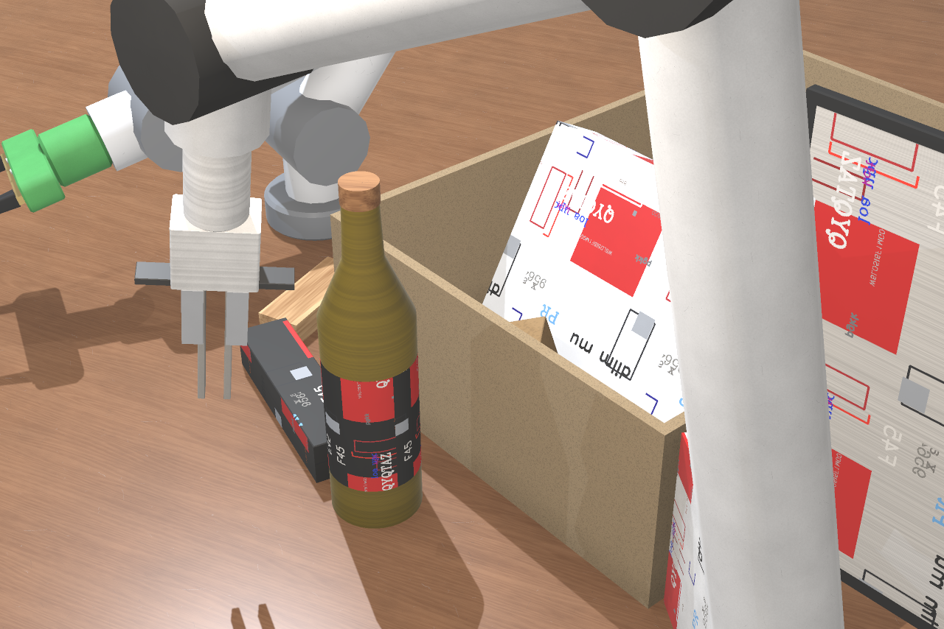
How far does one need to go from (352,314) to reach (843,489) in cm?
36.8

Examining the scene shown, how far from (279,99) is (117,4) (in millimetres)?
660

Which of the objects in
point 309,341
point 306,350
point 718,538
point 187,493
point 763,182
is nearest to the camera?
point 763,182

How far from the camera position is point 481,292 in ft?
4.457

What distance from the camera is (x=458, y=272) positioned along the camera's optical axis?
1322mm

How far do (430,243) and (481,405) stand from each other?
0.729 feet

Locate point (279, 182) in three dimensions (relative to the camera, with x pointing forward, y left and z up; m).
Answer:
(1.523, 0.215, 0.148)

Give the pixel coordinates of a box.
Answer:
[290, 389]

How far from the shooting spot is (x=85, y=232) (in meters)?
1.503

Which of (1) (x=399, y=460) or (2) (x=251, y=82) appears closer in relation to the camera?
(2) (x=251, y=82)

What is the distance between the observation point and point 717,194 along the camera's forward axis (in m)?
0.563

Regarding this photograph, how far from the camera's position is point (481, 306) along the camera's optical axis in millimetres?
1073

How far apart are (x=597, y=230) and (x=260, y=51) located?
1.743 feet

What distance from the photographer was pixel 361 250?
38.85 inches

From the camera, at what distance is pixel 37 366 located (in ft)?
4.254

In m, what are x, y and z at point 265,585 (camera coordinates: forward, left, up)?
(1.057, 0.161, -0.211)

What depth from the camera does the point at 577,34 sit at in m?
1.955

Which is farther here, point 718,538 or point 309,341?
point 309,341
